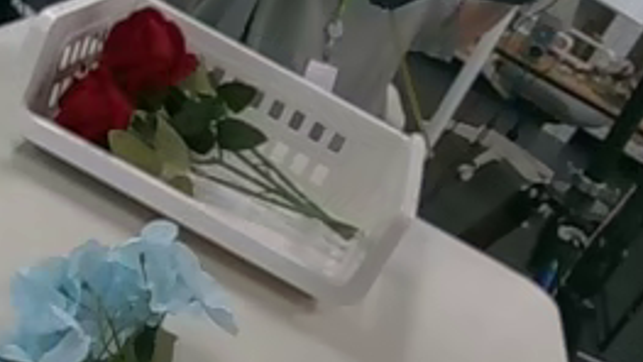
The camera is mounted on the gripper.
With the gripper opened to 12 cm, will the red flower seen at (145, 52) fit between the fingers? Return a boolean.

True

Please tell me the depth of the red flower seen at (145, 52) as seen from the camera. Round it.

I'd say 35 in.

